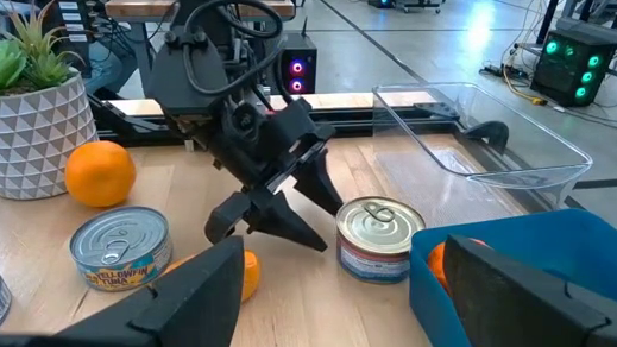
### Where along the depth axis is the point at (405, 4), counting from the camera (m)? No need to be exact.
5.64 metres

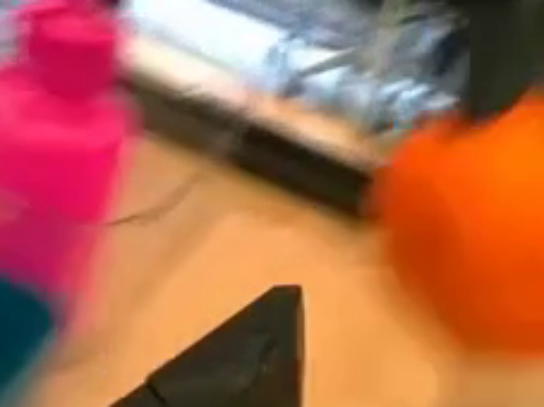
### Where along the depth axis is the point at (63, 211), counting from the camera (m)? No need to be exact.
0.37 metres

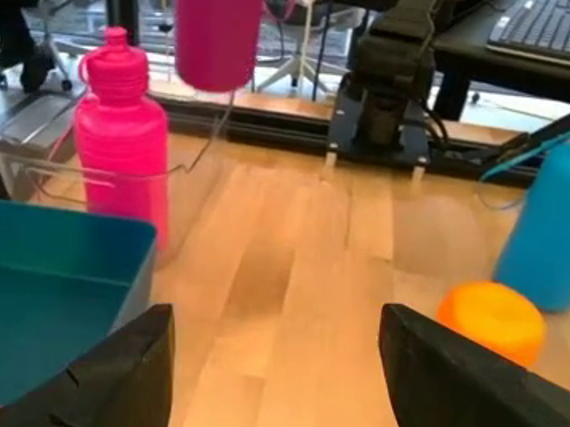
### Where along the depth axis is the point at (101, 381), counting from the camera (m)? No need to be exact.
0.07 metres

